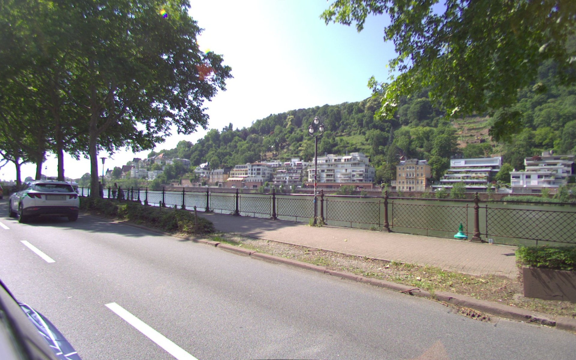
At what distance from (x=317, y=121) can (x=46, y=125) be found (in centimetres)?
4131

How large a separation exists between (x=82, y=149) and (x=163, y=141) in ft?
70.9

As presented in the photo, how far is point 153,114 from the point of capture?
2528 cm

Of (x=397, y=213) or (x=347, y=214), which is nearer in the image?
(x=397, y=213)

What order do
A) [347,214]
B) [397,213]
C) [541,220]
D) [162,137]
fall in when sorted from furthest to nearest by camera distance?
[162,137] > [347,214] > [397,213] > [541,220]

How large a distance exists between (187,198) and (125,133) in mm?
18376

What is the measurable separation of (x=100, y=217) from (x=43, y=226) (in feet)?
12.2

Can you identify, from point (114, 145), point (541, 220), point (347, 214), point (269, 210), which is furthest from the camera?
point (114, 145)

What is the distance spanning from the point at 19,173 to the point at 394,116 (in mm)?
58311

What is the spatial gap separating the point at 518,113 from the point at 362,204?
4820mm

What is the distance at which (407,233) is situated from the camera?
9220 millimetres

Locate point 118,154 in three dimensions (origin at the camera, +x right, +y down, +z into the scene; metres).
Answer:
(-24.35, -3.53, 44.11)

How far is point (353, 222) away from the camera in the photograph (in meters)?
10.4

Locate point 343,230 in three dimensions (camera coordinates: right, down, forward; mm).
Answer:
(2001, 1675, 10065)

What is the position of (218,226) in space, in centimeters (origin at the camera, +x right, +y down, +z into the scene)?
(-243, 172, 1124)

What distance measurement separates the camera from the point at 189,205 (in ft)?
57.1

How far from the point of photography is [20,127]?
38.1 metres

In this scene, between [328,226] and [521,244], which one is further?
[328,226]

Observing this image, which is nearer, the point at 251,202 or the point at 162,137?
the point at 251,202

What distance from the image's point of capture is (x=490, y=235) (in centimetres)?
775

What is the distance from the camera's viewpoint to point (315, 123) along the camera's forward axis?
1106cm

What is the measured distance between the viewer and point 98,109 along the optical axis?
75.7ft

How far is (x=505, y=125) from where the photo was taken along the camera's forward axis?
6991 mm
